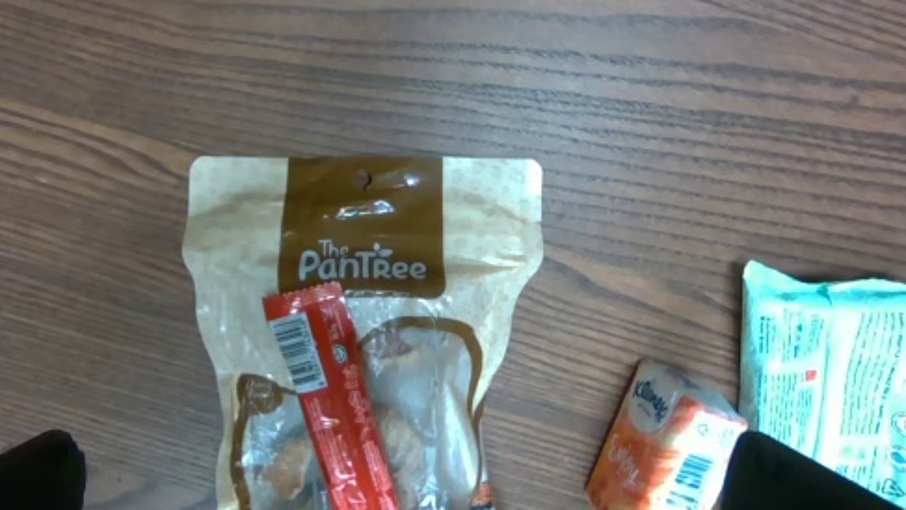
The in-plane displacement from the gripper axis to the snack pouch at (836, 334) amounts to 19.0 centimeters to the right and 7.3 centimeters down.
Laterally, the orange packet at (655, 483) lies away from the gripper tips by 10.6 centimeters to the right.
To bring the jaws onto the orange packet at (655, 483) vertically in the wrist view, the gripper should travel 11.9 centimeters down.
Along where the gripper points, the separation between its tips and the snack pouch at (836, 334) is 14.6 centimeters.
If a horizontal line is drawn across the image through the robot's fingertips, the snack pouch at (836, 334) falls above it.
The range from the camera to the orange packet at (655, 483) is 24.4 centimeters.
